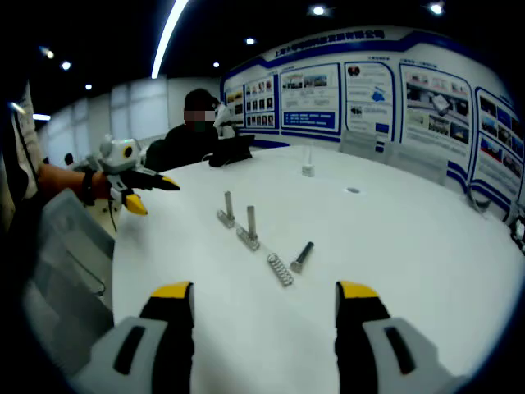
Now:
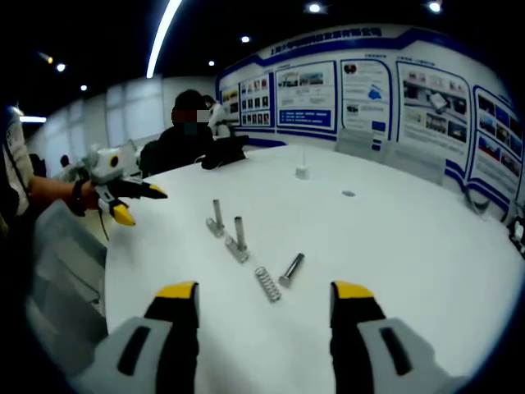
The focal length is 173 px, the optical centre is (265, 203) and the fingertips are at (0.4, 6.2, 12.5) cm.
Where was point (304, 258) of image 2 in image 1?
[313, 247]
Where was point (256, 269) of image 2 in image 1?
[268, 256]
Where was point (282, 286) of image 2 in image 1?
[294, 271]
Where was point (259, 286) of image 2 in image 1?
[271, 272]
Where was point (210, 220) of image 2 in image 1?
[221, 212]
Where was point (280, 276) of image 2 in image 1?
[292, 262]
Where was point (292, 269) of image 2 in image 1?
[303, 256]
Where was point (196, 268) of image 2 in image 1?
[205, 259]
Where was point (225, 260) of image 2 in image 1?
[237, 249]
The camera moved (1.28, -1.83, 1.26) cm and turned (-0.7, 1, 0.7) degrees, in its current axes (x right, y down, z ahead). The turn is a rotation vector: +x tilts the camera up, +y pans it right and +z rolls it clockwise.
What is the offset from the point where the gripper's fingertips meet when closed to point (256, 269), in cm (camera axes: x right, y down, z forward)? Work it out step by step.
In image 1: (268, 256)
Lens distortion: too large to triangulate
Depth by eye: about 22.1 cm
Right of the camera: about -1.2 cm
Down from the camera: about 8.9 cm
Offset = (right, down, depth) - fingertips = (-1.2, 8.9, 22.1) - (0.4, 6.2, 12.5) = (-1.6, 2.7, 9.6) cm
Would the fingertips close on that exact spot? no
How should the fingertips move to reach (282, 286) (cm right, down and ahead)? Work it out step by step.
In image 1: (294, 271)
Lens distortion: too large to triangulate
Depth by eye: about 20.5 cm
Right of the camera: about 2.2 cm
Down from the camera: about 10.7 cm
Offset = (right, down, depth) - fingertips = (2.2, 10.7, 20.5) - (0.4, 6.2, 12.5) = (1.8, 4.5, 8.0) cm
Would the fingertips close on that exact spot? no
